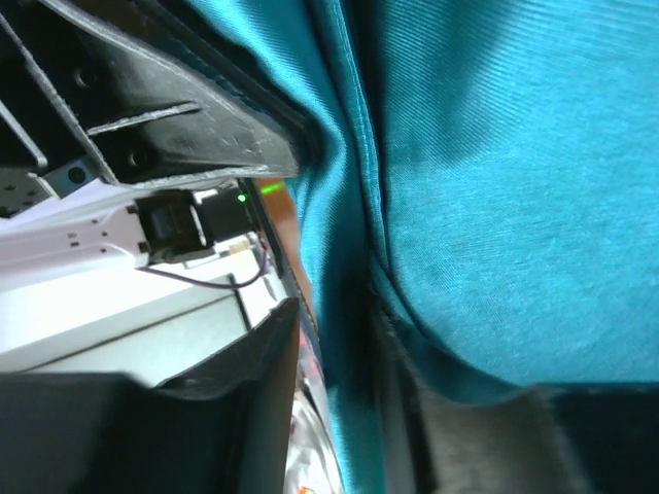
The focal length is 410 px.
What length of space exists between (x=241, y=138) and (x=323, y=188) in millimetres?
29

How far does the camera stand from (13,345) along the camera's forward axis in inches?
89.09

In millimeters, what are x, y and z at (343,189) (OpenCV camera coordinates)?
(2, -17, 111)

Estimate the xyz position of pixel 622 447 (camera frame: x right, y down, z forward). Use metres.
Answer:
(0.022, 0.015, 0.030)

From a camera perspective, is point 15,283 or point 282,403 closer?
point 282,403

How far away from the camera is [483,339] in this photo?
0.088 metres

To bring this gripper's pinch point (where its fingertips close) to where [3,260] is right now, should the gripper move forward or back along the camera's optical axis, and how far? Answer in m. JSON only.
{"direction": "forward", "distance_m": 0.238}

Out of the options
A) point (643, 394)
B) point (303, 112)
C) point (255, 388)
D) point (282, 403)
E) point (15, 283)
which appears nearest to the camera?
point (643, 394)

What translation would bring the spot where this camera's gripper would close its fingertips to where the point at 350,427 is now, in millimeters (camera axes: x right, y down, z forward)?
(6, 41, -12)

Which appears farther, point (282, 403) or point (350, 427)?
point (350, 427)

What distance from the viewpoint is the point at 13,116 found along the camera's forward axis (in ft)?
0.440

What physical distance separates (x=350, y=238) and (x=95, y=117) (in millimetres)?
98

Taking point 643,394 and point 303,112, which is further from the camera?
point 303,112

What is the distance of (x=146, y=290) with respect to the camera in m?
2.453

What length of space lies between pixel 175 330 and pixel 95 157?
8.858 ft

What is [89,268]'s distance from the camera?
43.9cm

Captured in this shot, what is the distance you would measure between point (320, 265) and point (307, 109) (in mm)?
44

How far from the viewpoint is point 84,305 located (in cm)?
233.6

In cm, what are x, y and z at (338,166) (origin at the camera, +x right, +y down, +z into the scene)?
(0.0, -2.4, 10.9)

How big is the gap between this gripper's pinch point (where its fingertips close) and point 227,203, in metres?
0.388

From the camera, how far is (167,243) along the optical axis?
46.1 cm

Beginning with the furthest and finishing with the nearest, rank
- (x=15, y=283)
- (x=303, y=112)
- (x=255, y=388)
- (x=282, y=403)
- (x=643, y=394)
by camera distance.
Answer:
(x=15, y=283) → (x=303, y=112) → (x=282, y=403) → (x=255, y=388) → (x=643, y=394)

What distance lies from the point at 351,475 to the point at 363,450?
11 mm

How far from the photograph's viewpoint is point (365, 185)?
111 mm

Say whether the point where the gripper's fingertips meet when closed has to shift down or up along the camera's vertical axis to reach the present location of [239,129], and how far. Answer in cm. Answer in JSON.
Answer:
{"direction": "up", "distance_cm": 5.4}

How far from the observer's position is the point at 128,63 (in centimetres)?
12.2
